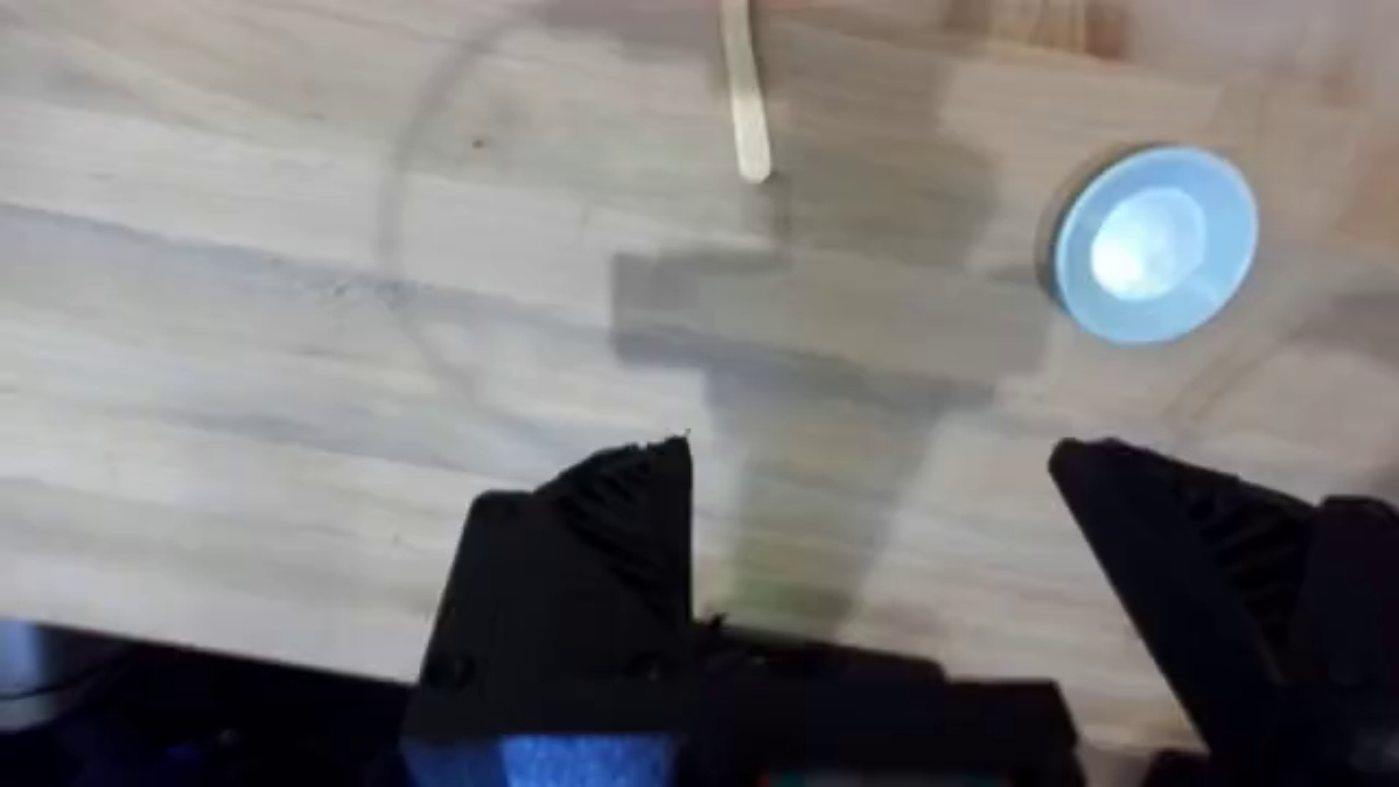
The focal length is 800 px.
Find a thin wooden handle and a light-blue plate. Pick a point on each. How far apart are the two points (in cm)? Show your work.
Thin wooden handle: at (746, 88), depth ≈ 31.8 cm
Light-blue plate: at (1159, 228), depth ≈ 32.6 cm
Difference across the image ≈ 17.8 cm
Depth difference = 32.6 − 31.8 = 0.8 cm
Straight-line distance = √(difference across the image² + depth difference²) = √(17.8² + 0.8²) = 17.8 cm
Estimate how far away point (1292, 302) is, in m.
0.340
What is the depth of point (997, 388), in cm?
35.9
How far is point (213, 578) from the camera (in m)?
0.410
